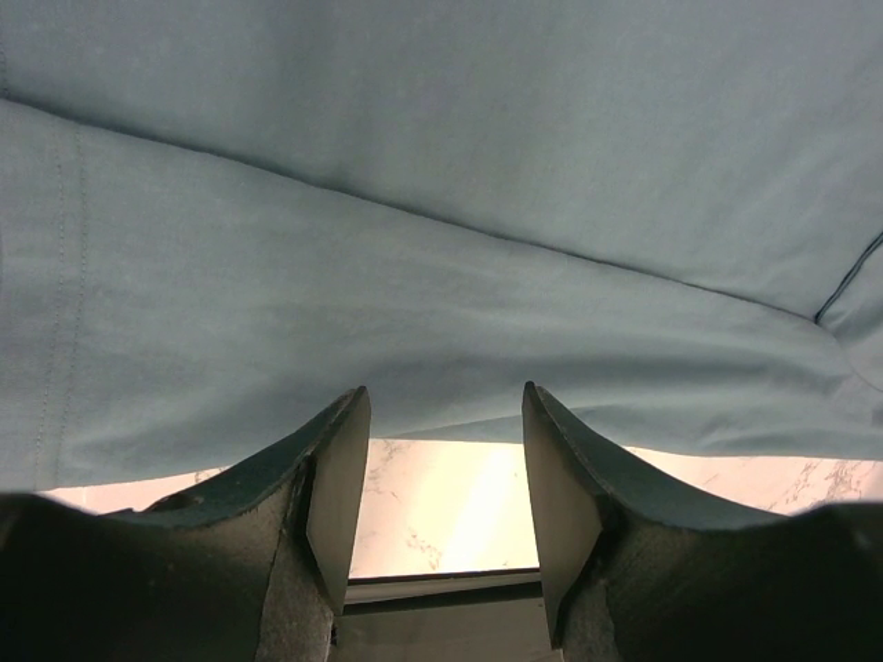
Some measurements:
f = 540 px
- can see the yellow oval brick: no
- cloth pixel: (415, 248)
